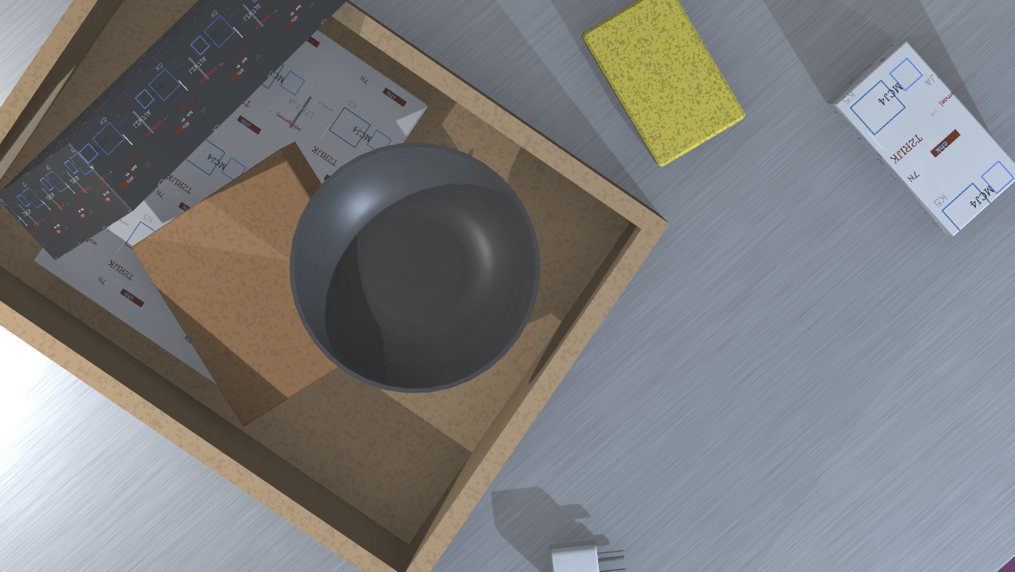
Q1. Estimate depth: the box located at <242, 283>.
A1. 8.9 feet.

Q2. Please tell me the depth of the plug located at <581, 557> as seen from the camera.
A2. 9.1 feet.

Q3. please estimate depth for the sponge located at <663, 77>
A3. 9.0 feet.

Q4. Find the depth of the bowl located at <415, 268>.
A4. 8.8 feet.

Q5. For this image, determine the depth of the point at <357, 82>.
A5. 9.0 feet.

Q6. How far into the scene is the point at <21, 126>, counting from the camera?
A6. 8.7 feet.

